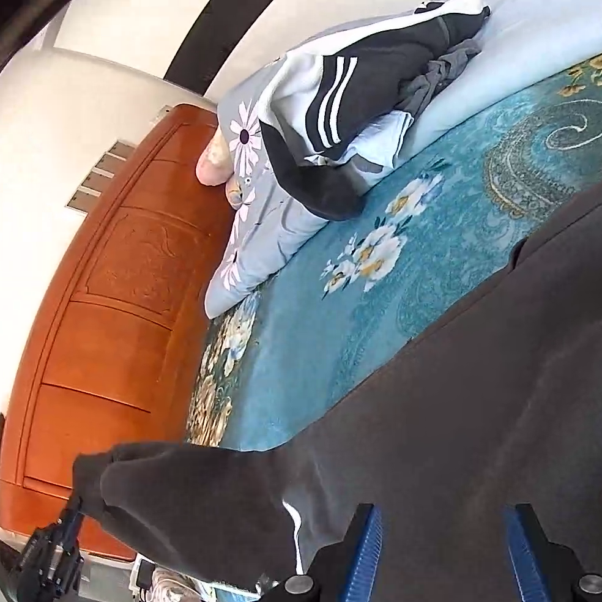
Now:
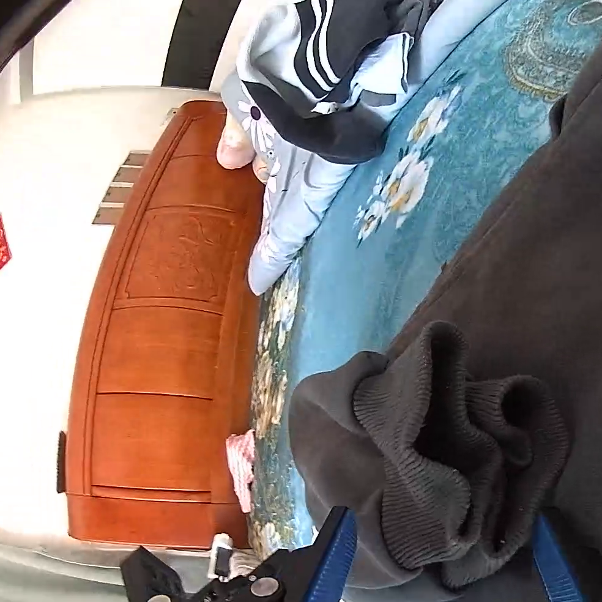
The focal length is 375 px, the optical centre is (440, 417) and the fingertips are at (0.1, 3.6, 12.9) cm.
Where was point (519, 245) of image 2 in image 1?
[473, 343]
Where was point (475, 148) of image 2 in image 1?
[445, 240]
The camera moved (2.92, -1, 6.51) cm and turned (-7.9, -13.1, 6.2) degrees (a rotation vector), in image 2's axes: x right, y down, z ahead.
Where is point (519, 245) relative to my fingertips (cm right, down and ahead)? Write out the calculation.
Match in image 1: (473, 343)
Lens distortion: too large to triangulate
Depth by eye ≈ 13.4 cm
Right of the camera ≈ 3.1 cm
Down from the camera ≈ -6.7 cm
Offset = (right, down, depth) - fingertips = (3.1, -6.7, 13.4) - (0.1, 3.6, 12.9) = (3.0, -10.3, 0.5) cm
If I closed now, would that point be between the fingertips? no
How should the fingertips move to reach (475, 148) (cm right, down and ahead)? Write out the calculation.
Match in image 1: (445, 240)
Lens distortion: too large to triangulate
Depth by eye ≈ 22.8 cm
Right of the camera ≈ 2.6 cm
Down from the camera ≈ -20.2 cm
Offset = (right, down, depth) - fingertips = (2.6, -20.2, 22.8) - (0.1, 3.6, 12.9) = (2.5, -23.8, 9.9) cm
If I closed now, would that point be between the fingertips? no
